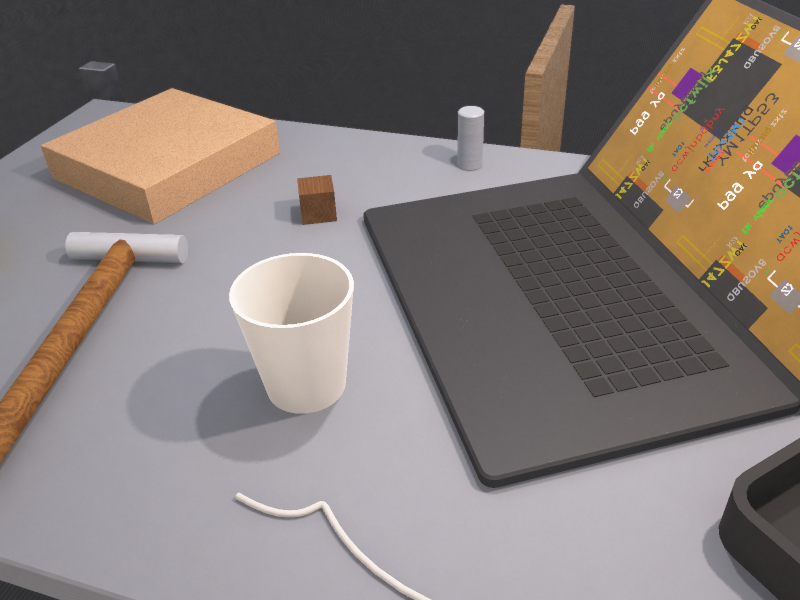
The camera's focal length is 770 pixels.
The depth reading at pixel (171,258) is 72 cm.
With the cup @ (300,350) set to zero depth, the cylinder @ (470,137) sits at 31 cm.
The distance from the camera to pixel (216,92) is 348 cm.
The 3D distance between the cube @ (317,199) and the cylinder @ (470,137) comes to 19 cm.
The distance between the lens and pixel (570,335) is 61 cm.
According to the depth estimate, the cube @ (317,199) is 76 cm from the camera.
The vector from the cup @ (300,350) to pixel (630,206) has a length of 39 cm.
